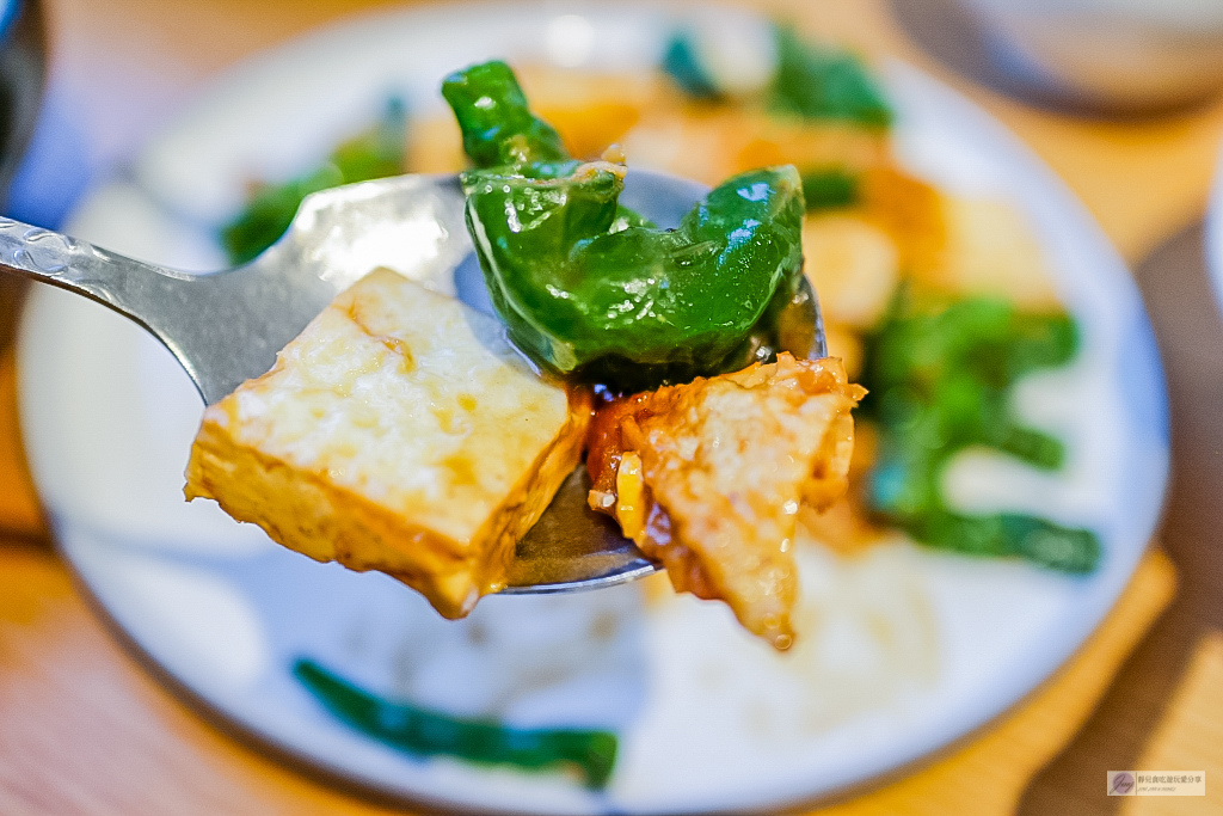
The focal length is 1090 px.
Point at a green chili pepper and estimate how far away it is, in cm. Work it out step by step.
Position in the image: (614, 256)
Edges: (465, 175), (773, 332)
Span in the image = √((773 − 465)² + (332 − 175)²) = 346 px
Actual span ≈ 3.7 cm
Distance from the camera = focal length × actual span / span in the image = 1090 × 3.7 / 346 = 11.7 cm
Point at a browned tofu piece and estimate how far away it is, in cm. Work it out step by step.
Position in the image: (395, 443)
Edges: (197, 436), (578, 451)
Span in the image = √((578 − 197)² + (451 − 436)²) = 381 px
Actual span ≈ 3.9 cm
Distance from the camera = focal length × actual span / span in the image = 1090 × 3.9 / 381 = 11.2 cm
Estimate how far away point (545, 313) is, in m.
0.112
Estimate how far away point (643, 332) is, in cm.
11.3
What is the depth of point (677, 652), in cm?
15.8
